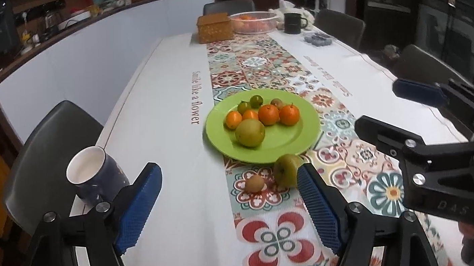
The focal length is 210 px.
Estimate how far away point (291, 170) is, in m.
0.264
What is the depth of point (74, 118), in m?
0.428
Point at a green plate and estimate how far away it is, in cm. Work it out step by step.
Pixel: (283, 139)
Opposite edges: (205, 126), (319, 126)
Span in pixels = 319 − 205 = 114 px
Real span ≈ 21.6 cm
Distance from the camera = focal length × real span ÷ span in pixels = 210 × 21.6 ÷ 114 = 39.8 cm
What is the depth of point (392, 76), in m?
0.511
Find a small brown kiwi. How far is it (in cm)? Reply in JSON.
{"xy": [255, 183], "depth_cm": 27.8}
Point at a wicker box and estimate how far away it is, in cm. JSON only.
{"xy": [213, 27], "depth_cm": 87.8}
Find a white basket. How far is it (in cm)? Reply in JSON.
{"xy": [264, 21], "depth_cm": 91.0}
